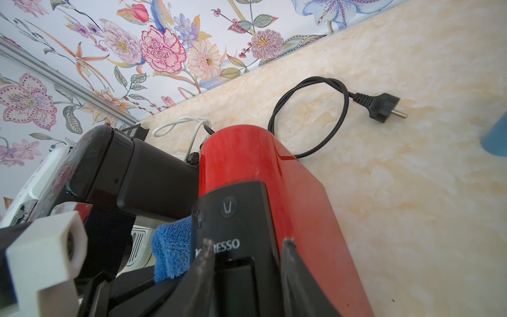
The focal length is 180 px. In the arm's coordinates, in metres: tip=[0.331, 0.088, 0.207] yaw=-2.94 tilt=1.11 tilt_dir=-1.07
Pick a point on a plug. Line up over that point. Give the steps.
Plug: pixel (384, 108)
Where the gripper would land: (248, 253)
Error right in the image ~ 0.126 m
Error up in the image ~ 0.174 m
Image right, in the arm's axes = (cos(yaw), sin(yaw)) = (cos(-2.94), sin(-2.94)) = (-0.980, -0.200)
Image up, in the arm's axes = (-sin(yaw), cos(yaw)) = (0.200, -0.980)
Move = error right * image right + error up * image up = 0.126 * (-0.980, -0.200) + 0.174 * (0.200, -0.980) = (-0.089, -0.196) m
Target = tip + move = (0.331, 0.088) + (-0.089, -0.196) = (0.242, -0.108) m
Length of the move = sqrt((-0.089)**2 + (-0.196)**2) = 0.215 m
Lined up to begin with (within 0.02 m)? 0.215 >= 0.02, so no
